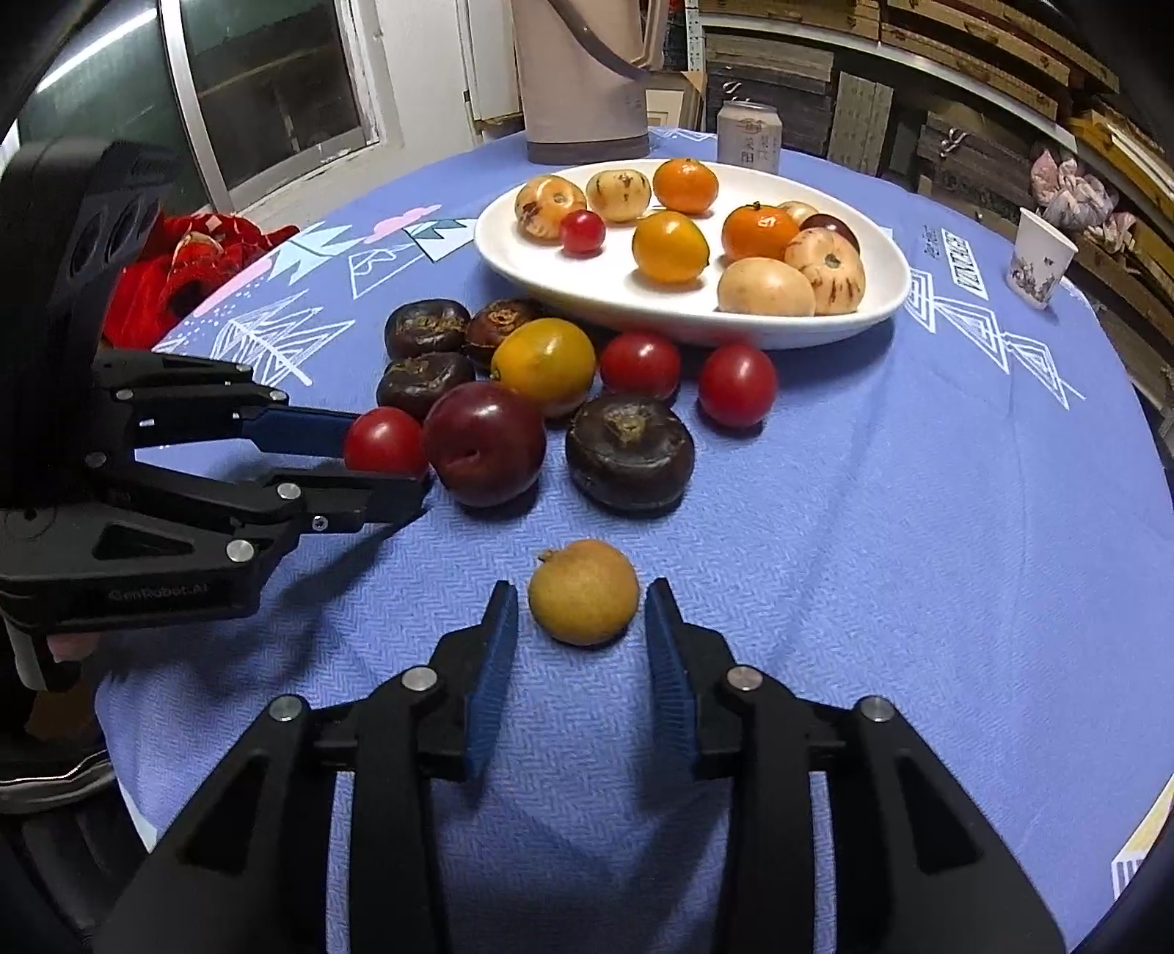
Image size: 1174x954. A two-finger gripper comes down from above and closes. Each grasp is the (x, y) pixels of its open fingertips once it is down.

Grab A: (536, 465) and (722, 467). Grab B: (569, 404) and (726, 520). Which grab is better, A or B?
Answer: B

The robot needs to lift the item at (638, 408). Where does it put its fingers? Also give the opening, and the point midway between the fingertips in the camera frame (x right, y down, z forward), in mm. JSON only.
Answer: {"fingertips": [[558, 413], [723, 521]], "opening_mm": 73, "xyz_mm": [18, -7, 153]}

